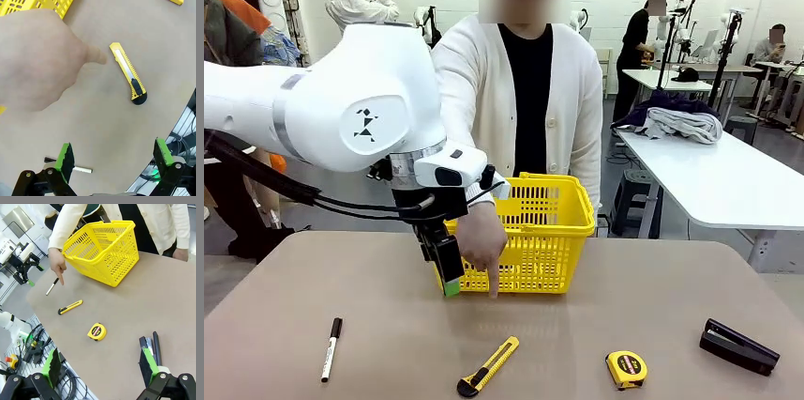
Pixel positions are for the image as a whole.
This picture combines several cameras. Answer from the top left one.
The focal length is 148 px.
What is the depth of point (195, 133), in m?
0.504
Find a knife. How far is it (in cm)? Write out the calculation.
Position in the image: (128, 73)
Edge pixels: (116, 42), (141, 103)
Apparent size = √((141 - 116)² + (103 - 42)²) = 66 px
True size ≈ 14.4 cm
Depth = focal length × true size / apparent size = 148 × 14.4 / 66 = 32.3 cm
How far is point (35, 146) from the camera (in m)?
0.362
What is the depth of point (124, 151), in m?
0.364
